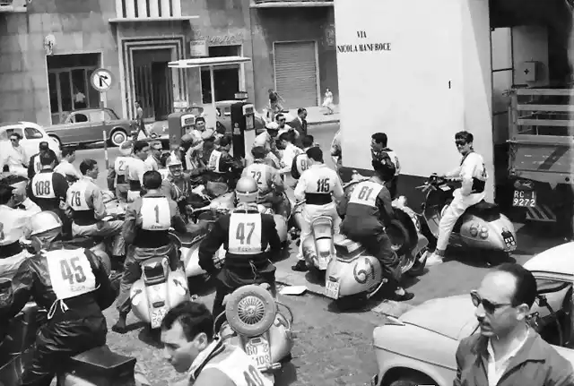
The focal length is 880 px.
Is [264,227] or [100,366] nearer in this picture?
[100,366]

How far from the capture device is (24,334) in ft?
23.8

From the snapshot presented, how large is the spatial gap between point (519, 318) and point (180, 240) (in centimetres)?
725

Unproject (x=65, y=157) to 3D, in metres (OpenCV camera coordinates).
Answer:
(-3.58, -0.58, 14.16)

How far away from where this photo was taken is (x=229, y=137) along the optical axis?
14930 millimetres

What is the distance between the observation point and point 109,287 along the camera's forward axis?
23.0ft

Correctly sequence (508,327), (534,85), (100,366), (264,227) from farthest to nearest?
(534,85)
(264,227)
(100,366)
(508,327)

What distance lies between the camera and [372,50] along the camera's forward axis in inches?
543

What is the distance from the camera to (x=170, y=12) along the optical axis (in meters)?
34.5

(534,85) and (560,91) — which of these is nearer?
(560,91)

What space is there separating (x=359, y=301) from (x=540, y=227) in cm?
402

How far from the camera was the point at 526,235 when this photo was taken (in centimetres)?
1262

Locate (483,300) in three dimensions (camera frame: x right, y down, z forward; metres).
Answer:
(0.98, 0.54, 4.36)

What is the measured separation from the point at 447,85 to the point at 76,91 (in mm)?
23631

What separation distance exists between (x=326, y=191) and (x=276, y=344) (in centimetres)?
388

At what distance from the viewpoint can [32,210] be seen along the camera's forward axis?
38.3 feet

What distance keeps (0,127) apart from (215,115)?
822cm

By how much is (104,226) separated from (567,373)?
26.4ft

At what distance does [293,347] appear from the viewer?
9.03 meters

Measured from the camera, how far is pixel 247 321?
7324 mm

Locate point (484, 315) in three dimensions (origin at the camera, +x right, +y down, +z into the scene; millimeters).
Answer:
(983, 611, 4352)

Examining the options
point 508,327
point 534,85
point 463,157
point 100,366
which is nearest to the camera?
point 508,327

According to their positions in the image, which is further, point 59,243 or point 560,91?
point 560,91
